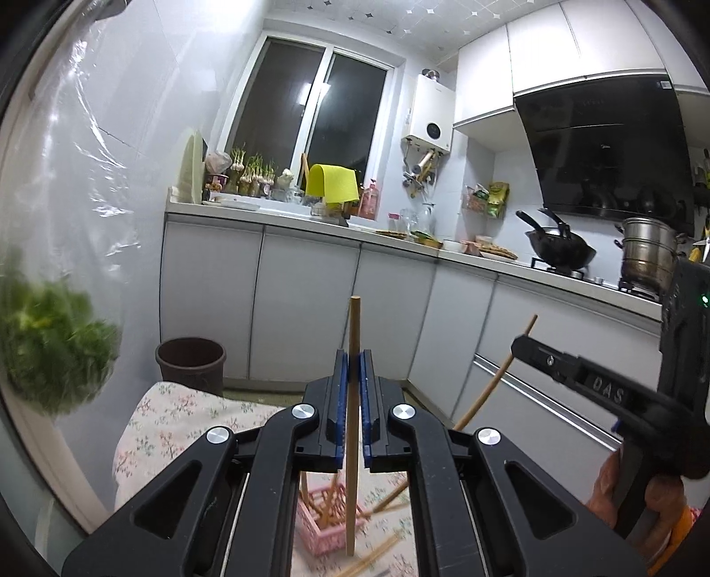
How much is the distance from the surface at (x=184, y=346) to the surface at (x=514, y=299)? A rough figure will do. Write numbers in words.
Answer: One hundred twenty-one centimetres.
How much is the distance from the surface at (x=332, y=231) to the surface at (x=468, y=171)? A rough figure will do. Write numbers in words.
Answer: One hundred six centimetres.
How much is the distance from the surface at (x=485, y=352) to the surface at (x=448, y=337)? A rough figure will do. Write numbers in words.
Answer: Twenty-three centimetres.
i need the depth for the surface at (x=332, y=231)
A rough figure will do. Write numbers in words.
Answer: One hundred six centimetres.
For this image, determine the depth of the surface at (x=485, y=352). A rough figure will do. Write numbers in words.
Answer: Ninety-four centimetres.
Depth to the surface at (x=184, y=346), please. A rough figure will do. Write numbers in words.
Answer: Eighty-six centimetres.
